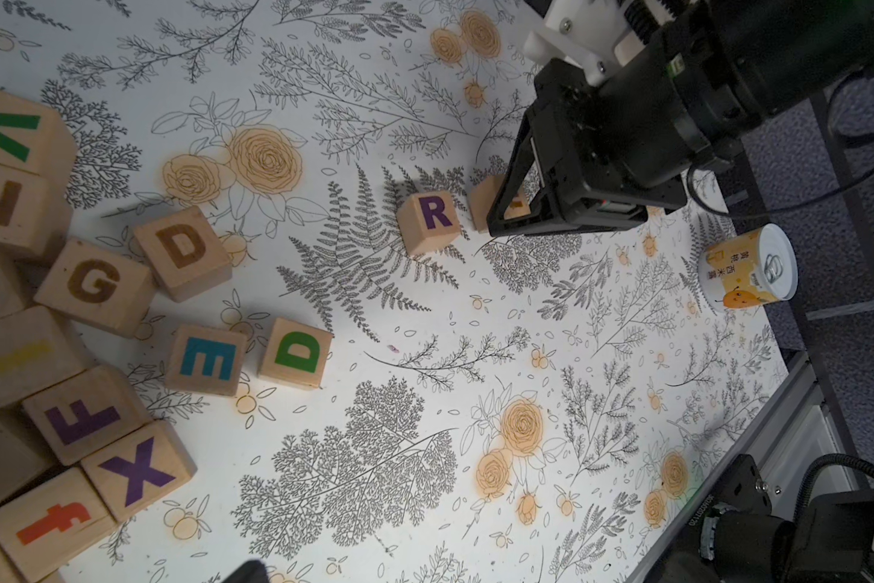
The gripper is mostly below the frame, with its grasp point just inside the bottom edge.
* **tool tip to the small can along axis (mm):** 332
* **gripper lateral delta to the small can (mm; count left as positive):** -287
